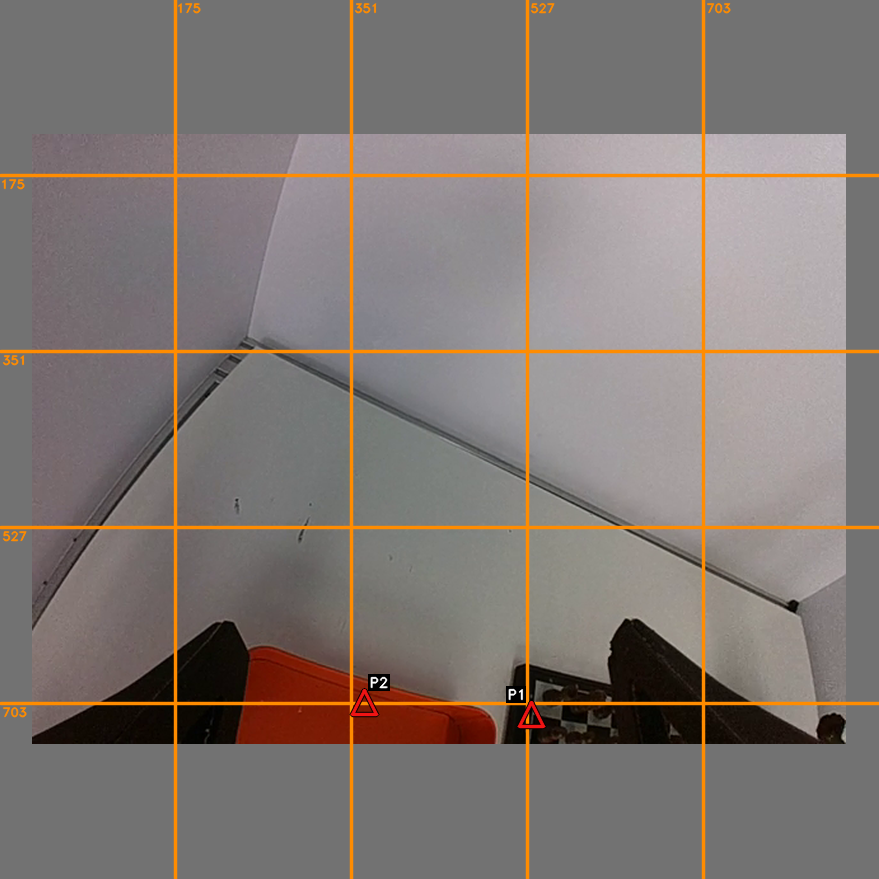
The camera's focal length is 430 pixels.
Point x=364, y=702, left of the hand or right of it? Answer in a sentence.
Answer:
The side of the gripper that point x=364, y=702 is on is the left.
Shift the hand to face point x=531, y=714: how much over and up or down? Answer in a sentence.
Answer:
Aligning the claw with point x=531, y=714 in the gripper's frame takes 8.9 cm to the right and 26.5 cm down.
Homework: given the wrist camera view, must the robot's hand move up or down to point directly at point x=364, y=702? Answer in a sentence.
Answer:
As shown by the wrist cam, the gripper reaches point x=364, y=702 in aim by moving down.
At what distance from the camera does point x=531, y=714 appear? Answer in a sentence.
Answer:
The camera is separated from point x=531, y=714 by 31.1 cm.
